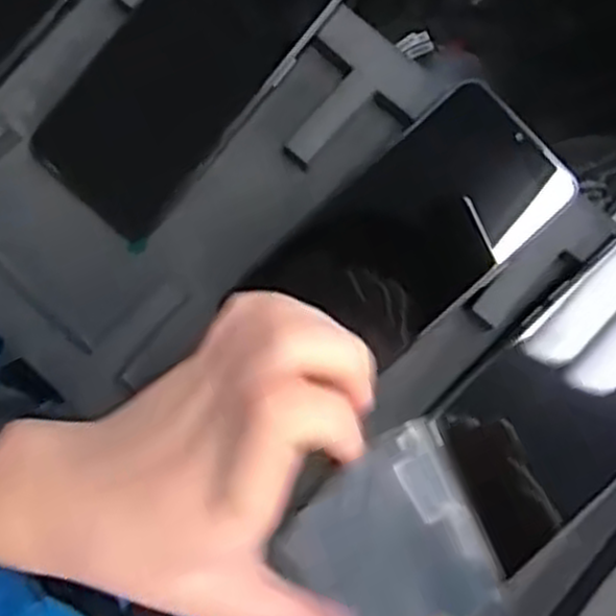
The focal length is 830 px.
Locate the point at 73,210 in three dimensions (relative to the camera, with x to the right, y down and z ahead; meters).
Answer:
(-0.115, -0.050, 0.412)

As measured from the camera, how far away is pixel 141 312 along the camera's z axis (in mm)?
400

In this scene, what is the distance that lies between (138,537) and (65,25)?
0.256 metres

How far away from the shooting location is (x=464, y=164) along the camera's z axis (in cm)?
75.1

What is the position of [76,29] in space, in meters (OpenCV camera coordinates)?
(-0.118, -0.142, 0.409)

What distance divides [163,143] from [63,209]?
0.058m

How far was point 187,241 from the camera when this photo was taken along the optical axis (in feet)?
1.335

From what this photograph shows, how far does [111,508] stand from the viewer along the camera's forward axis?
284 millimetres

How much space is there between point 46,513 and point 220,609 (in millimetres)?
65

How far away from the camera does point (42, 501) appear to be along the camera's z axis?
293 millimetres

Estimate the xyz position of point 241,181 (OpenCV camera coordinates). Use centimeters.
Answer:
(-3.3, -6.4, 40.8)

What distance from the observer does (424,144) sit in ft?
2.455

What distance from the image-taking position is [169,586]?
0.294 metres

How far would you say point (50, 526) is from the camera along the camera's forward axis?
11.42 inches

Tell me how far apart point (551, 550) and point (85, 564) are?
0.672 feet

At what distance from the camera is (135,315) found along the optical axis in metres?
0.400
